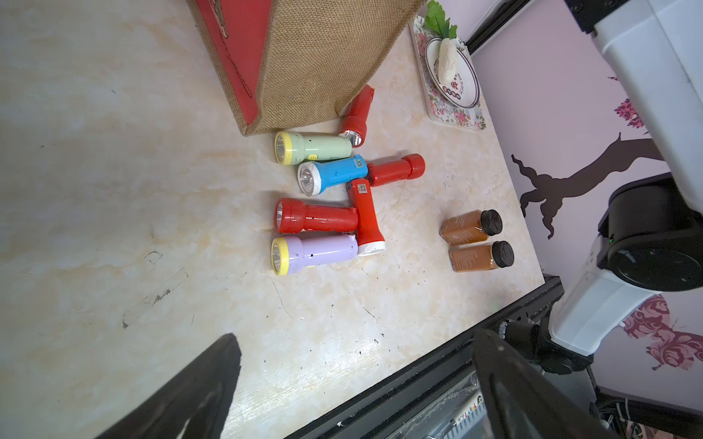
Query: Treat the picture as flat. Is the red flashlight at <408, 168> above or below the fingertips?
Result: above
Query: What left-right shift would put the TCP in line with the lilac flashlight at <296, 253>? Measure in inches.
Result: left by 3 inches
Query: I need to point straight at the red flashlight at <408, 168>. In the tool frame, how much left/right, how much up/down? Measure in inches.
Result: right by 4 inches / down by 2 inches
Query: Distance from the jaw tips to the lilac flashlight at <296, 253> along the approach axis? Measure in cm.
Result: ~19 centimetres
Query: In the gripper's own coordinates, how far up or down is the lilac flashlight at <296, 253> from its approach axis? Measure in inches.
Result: down by 4 inches
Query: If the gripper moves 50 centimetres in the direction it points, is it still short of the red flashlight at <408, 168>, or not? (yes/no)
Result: no
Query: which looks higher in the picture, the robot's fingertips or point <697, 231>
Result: point <697, 231>
